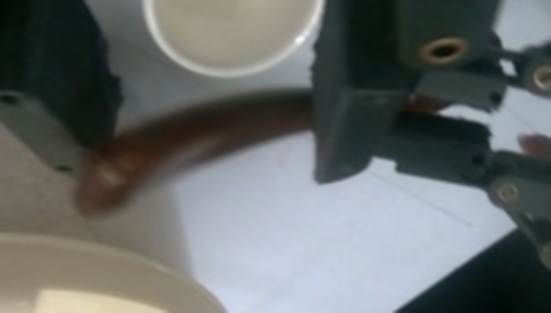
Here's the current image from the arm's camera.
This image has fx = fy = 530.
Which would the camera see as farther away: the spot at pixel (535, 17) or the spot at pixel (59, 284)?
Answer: spot at pixel (535, 17)
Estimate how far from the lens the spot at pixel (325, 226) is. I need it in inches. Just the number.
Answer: 16.3
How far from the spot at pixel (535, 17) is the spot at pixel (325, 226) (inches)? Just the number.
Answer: 8.0
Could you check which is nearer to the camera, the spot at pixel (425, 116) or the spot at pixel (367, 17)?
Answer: spot at pixel (367, 17)
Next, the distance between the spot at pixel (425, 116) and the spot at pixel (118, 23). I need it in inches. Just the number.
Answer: 6.4
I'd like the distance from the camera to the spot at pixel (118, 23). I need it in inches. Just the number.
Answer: 9.9
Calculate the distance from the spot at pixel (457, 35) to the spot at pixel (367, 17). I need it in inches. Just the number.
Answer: 0.6
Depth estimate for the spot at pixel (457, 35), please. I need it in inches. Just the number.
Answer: 2.7
